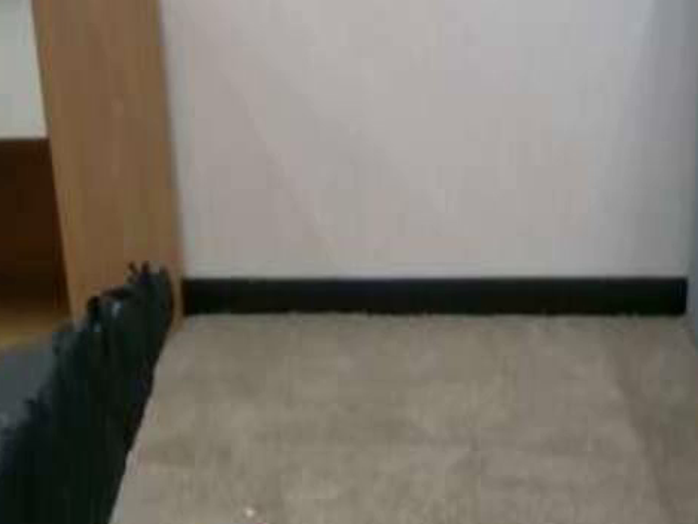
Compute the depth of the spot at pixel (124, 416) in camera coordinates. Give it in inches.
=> 4.1 in.
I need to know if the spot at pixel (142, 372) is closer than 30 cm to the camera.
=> Yes.
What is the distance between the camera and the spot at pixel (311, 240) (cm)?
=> 120.9 cm.
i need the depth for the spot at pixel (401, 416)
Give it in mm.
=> 918 mm.
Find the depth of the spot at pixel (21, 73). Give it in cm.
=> 87.4 cm.
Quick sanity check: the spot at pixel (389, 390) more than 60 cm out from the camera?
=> Yes.
